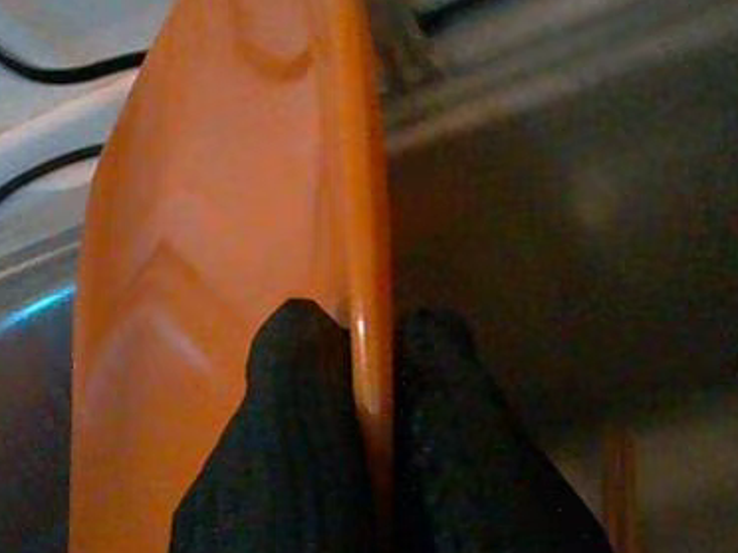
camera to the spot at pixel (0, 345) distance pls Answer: 301 millimeters.
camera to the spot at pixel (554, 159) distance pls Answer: 287 millimeters.
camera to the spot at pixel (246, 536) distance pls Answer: 62 millimeters.
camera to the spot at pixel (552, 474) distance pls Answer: 69 millimeters.
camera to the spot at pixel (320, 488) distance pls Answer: 65 millimeters.
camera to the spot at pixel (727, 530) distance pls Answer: 312 millimeters.
